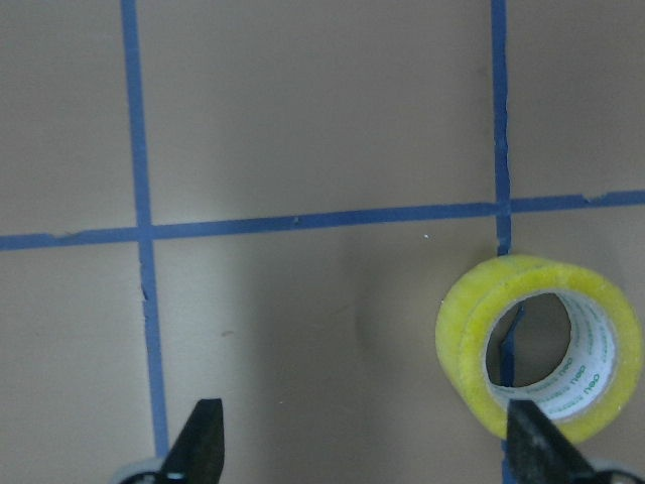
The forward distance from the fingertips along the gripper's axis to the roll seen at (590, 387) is 93 mm.
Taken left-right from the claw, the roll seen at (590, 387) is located 134 mm right.
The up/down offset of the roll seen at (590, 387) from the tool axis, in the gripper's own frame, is 32 mm down.
